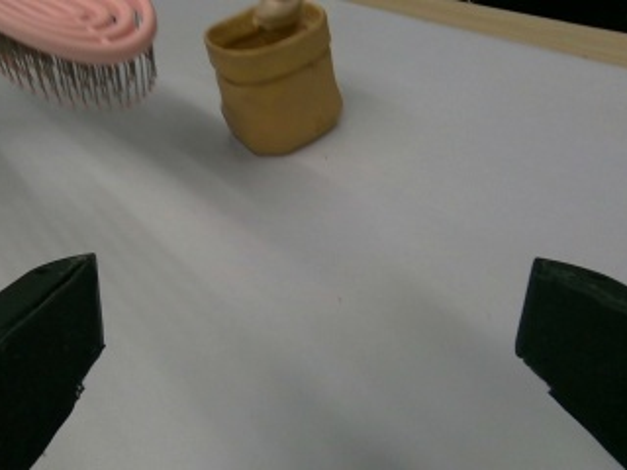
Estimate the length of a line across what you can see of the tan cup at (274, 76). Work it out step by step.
Real size ≈ 8.4 cm
Edge pixels: (266, 31), (288, 151)
Apparent size = √((288 − 266)² + (151 − 31)²) = 122 px
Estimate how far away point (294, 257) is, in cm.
23.7
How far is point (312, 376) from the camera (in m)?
0.192
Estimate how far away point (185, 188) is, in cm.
28.9
